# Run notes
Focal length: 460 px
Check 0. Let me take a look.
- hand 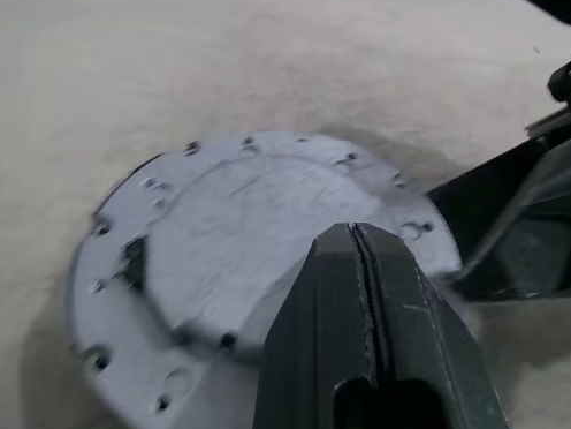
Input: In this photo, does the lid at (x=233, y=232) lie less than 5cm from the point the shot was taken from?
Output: no
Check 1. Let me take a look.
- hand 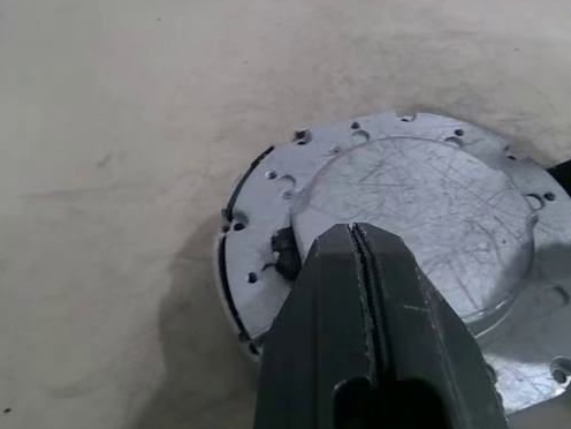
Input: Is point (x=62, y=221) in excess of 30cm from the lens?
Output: no
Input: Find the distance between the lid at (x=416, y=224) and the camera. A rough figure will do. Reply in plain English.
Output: About 11cm.
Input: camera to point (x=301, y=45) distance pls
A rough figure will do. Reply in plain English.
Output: 21cm.
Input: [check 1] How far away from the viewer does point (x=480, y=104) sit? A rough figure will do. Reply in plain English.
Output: It's about 20cm away.
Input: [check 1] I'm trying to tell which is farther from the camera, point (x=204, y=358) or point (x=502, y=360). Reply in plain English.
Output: Point (x=204, y=358) is the more distant one.
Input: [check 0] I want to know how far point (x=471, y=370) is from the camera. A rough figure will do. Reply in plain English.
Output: I'd estimate 6cm.
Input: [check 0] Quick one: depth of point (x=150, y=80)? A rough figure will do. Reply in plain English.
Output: I'd say 20cm.
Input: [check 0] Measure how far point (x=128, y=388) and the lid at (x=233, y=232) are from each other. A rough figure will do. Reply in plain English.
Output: Roughly 4cm.
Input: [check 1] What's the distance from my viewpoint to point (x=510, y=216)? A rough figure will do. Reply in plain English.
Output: Approximately 11cm.
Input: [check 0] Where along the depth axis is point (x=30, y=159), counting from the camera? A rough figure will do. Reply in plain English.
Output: Close to 16cm.
